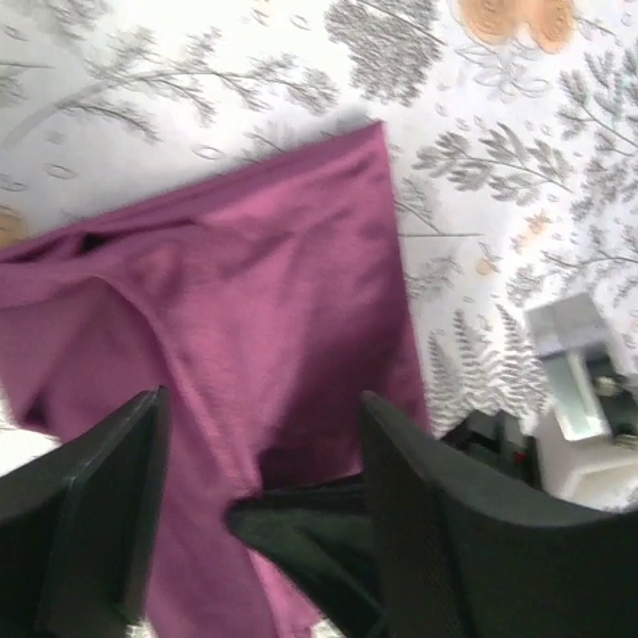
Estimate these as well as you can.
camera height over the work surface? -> 0.218m
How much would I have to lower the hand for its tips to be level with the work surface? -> 0.094m
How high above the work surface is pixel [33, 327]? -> 0.021m
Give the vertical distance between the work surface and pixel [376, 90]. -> 0.000m
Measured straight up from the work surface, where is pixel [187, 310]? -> 0.016m
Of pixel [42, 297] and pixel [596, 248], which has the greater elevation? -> pixel [42, 297]
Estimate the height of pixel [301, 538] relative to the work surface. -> 0.038m
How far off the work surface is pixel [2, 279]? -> 0.020m
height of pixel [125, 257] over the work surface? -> 0.022m
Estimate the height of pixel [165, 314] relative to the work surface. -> 0.018m
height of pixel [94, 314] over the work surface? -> 0.020m
